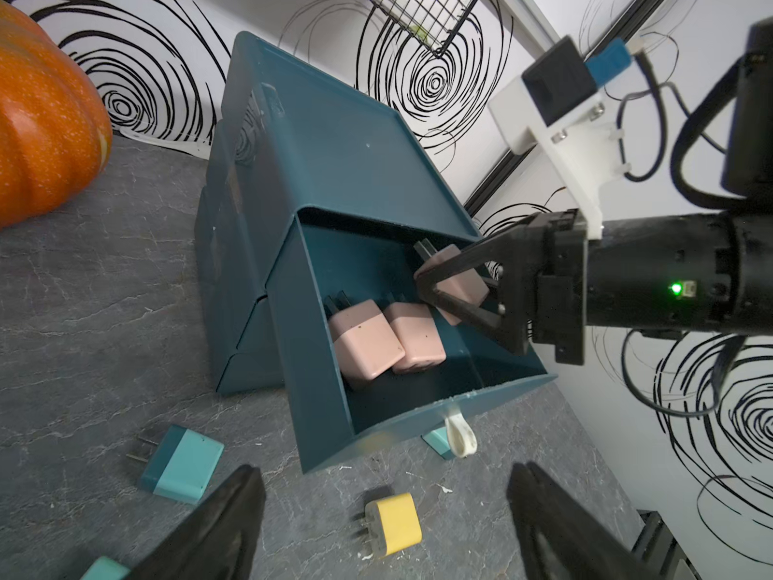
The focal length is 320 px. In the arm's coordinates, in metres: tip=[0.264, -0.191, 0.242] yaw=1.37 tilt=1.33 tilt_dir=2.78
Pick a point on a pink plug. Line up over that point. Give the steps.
Pink plug: pixel (464, 289)
Going straight down, the gripper lands: below the image
Gap right in the image: about 0.073 m
Gap up in the image: about 0.129 m
Image right, in the arm's axes = (cos(yaw), sin(yaw)) = (cos(1.37), sin(1.37)) = (0.199, 0.980)
Image up, in the arm's axes = (-sin(yaw), cos(yaw)) = (-0.980, 0.199)
Move = gap right * image right + gap up * image up = 0.073 * (0.199, 0.980) + 0.129 * (-0.980, 0.199) = (-0.112, 0.097) m
Target = tip + move = (0.264, -0.191) + (-0.112, 0.097) = (0.152, -0.094) m
Length of the move = sqrt((-0.112)^2 + 0.097^2) = 0.148 m
Lined up already (within 0.02 m)? 0.148 >= 0.02, so no
